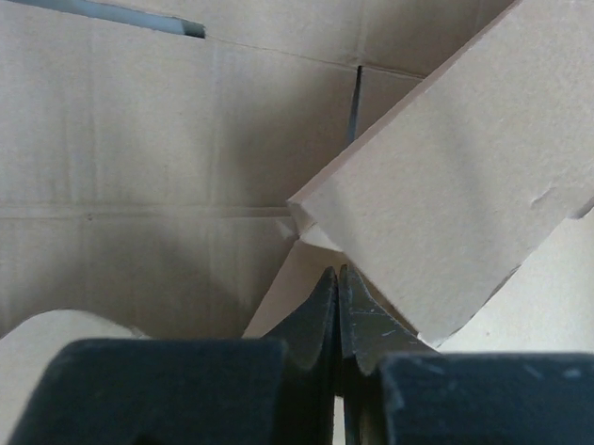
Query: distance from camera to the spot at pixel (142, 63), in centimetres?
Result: About 14.0 centimetres.
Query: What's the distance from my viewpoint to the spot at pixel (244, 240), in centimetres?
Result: About 16.9 centimetres.
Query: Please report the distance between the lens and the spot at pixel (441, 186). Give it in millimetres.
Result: About 143 millimetres.
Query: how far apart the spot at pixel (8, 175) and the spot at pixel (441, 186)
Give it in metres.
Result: About 0.142 metres.
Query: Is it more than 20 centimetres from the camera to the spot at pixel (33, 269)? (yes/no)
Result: No.
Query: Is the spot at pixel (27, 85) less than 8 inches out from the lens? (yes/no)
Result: Yes.
